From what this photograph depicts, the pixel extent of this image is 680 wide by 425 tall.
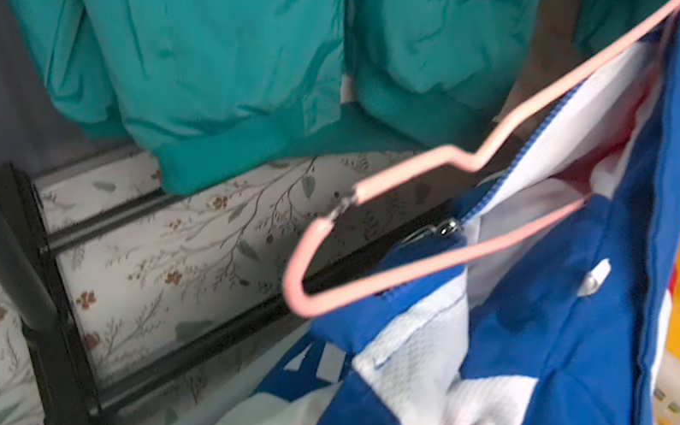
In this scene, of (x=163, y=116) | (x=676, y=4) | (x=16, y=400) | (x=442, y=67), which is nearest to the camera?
(x=676, y=4)

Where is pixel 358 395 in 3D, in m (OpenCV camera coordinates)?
(0.006, 0.054, 0.191)

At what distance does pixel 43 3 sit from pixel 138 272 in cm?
24.8

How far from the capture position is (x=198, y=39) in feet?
1.109

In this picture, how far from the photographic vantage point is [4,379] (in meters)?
0.464

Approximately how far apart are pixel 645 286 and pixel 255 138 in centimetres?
25.2

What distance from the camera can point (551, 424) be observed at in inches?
8.23

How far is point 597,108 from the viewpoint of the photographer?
0.856ft

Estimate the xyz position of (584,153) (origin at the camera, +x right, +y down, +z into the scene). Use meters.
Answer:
(0.116, -0.027, 0.270)

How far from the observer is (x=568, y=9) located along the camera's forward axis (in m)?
0.424

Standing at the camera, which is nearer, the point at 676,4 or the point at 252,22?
the point at 676,4

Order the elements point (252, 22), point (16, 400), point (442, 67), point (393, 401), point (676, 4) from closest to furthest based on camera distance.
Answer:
1. point (393, 401)
2. point (676, 4)
3. point (252, 22)
4. point (442, 67)
5. point (16, 400)

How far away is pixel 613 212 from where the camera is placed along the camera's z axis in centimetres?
25.3

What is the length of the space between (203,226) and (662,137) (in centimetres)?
42.3

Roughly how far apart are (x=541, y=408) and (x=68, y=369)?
1.139 feet

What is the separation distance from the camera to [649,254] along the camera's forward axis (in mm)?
235

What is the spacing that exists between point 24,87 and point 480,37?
43.9 centimetres

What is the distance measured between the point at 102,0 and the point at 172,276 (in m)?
0.266

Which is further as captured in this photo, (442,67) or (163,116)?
(442,67)

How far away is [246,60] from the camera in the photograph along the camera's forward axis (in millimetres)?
351

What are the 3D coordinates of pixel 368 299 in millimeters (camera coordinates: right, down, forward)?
(10, 27, 201)

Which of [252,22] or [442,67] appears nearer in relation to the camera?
[252,22]

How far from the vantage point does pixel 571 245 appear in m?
0.249
